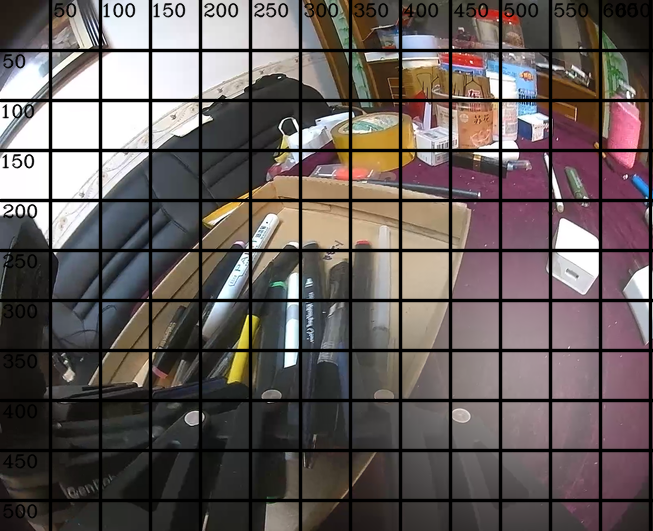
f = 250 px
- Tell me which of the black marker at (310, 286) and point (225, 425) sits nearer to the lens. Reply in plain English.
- I'd say point (225, 425).
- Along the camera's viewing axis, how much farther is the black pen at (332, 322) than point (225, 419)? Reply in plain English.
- Roughly 7.5 centimeters farther from the camera.
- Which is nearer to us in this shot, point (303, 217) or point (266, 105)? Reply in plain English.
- That's point (303, 217).
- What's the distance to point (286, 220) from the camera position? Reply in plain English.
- The depth is 25.8 centimeters.
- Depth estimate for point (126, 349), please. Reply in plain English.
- Maybe 17.0 centimeters.
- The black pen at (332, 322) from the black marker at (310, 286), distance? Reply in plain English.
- Close to 3.6 centimeters.
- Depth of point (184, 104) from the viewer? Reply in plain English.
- Approximately 89.0 centimeters.
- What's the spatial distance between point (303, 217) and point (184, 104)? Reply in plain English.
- 125.3 centimeters
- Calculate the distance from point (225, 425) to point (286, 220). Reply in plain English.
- Approximately 22.1 centimeters.
